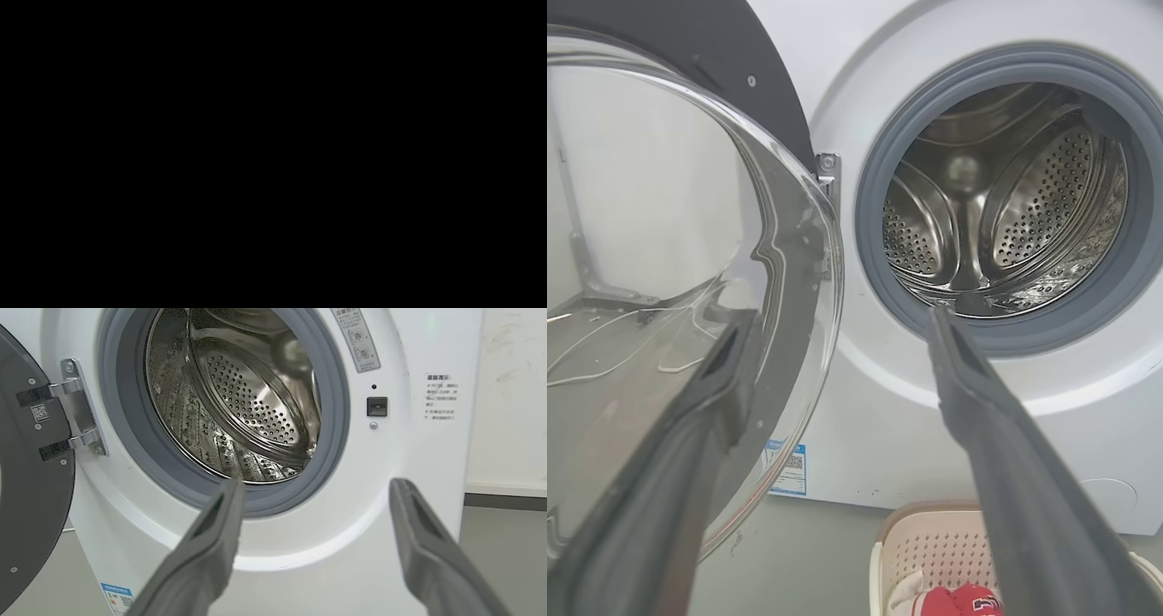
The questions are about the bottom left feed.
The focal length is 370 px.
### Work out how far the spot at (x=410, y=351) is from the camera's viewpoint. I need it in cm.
34.8 centimeters

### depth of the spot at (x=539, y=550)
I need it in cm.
82.1 centimeters

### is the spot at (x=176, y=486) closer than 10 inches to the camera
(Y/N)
N

